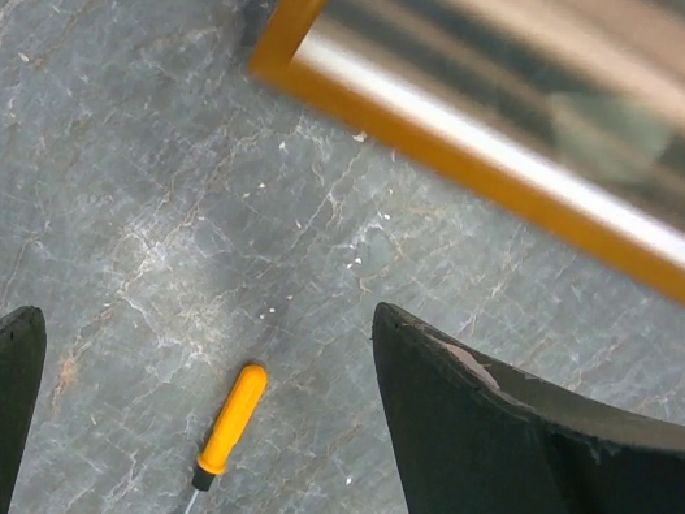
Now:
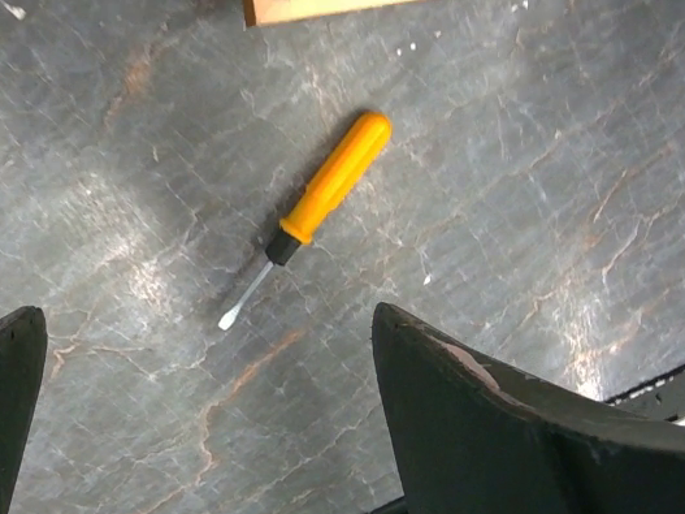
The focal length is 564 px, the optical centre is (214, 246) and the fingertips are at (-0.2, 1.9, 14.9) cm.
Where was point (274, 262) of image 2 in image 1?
[199, 489]
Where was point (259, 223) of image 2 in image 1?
[186, 456]
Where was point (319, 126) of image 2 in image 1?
[213, 380]
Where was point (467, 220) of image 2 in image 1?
[368, 427]
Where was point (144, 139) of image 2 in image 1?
[83, 411]
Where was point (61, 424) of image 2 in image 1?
out of view
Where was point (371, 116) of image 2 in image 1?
[249, 368]
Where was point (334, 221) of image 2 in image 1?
[248, 447]
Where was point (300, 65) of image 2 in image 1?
[185, 341]
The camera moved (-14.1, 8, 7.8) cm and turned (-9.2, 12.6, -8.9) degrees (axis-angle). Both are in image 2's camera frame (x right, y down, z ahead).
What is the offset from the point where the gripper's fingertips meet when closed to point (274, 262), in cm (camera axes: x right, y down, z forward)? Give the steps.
In image 1: (199, 489)
Lens distortion: small
With the camera's turn undone = (199, 489) rotated by (9.2, -12.6, 8.9) degrees = (46, 380)
Parallax in x = 46 - 274 = -228 px
Pixels from centre = 46 - 214 = -168 px
Depth = (focal length * move right - pixels from centre * move ahead) / parallax = (564 * (-14.1) - (-168) * 7.8) / (-228) = (-7952.4 - (-1310.4)) / (-228) = -6642 / (-228) = 29.1 cm
Right of the camera = (x - centre x) * depth / focal length = (274 - 214) * 29.1 / 564 = 3.1 cm
Down from the camera = (y - centre y) * depth / focal length = (262 - 246) * 29.1 / 564 = 0.8 cm
Offset = (right, down, depth) - fingertips = (3.1, 0.8, 29.1) - (-0.2, 1.9, 14.9) = (3.3, -1.1, 14.2) cm
If I closed now, would that point be between the fingertips? no
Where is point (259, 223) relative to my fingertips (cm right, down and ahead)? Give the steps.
In image 1: (186, 456)
Lens distortion: small
With the camera's turn undone = (186, 456) rotated by (9.2, -12.6, 8.9) degrees = (37, 348)
Parallax in x = 37 - 259 = -222 px
Pixels from centre = 37 - 214 = -177 px
Depth = (focal length * move right - pixels from centre * move ahead) / parallax = (564 * (-14.1) - (-177) * 7.8) / (-222) = (-7952.4 - (-1380.6)) / (-222) = -6571.8 / (-222) = 29.6 cm
Right of the camera = (x - centre x) * depth / focal length = (259 - 214) * 29.6 / 564 = 2.4 cm
Down from the camera = (y - centre y) * depth / focal length = (223 - 246) * 29.6 / 564 = -1.2 cm
Offset = (right, down, depth) - fingertips = (2.4, -1.2, 29.6) - (-0.2, 1.9, 14.9) = (2.6, -3.1, 14.7) cm
If I closed now, would that point be between the fingertips? no
